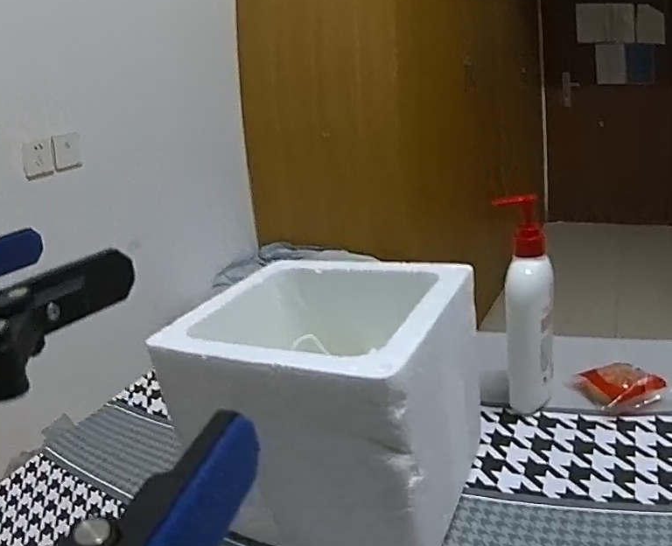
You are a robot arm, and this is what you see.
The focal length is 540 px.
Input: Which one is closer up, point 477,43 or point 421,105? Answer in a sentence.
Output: Comparing point 477,43 with point 421,105, the nearer to the camera is point 421,105.
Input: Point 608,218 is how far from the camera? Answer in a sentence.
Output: Point 608,218 is at a depth of 3.58 m.
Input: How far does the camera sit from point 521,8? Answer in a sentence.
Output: The depth of point 521,8 is 2.87 m.
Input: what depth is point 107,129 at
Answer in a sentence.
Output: Seen from the camera, point 107,129 lies at a depth of 1.31 m.
